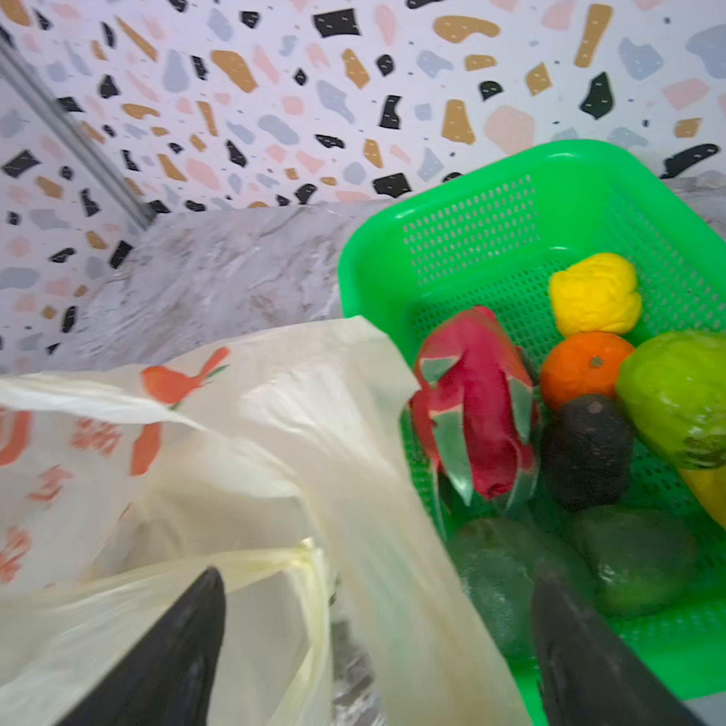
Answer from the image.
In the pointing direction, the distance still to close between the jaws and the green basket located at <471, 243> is 36.7 centimeters.
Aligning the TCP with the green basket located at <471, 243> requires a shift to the right.
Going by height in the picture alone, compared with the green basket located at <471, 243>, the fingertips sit lower.
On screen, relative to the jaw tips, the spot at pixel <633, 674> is lower.
